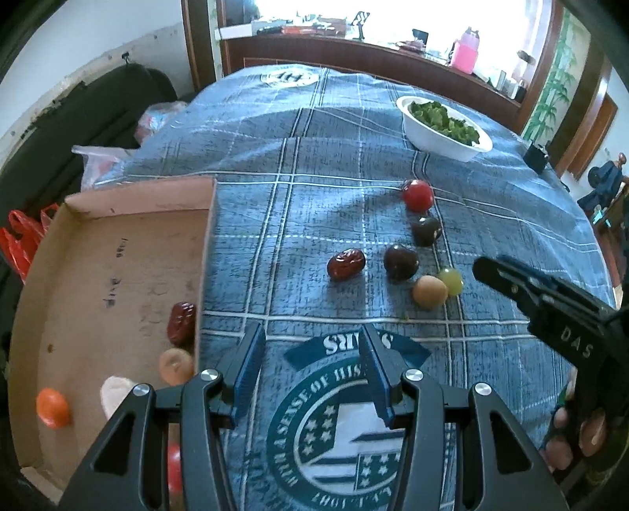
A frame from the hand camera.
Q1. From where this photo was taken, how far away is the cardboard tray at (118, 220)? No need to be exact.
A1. roughly 19 cm

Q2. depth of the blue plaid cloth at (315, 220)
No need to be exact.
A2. roughly 21 cm

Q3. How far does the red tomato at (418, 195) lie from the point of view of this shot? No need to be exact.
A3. roughly 21 cm

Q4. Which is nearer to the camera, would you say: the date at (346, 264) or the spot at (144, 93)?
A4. the date at (346, 264)

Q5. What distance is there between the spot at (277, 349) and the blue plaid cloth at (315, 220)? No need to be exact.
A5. roughly 11 cm

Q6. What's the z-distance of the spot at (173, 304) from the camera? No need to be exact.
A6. roughly 16 cm

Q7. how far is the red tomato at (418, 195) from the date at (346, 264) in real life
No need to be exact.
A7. roughly 11 cm

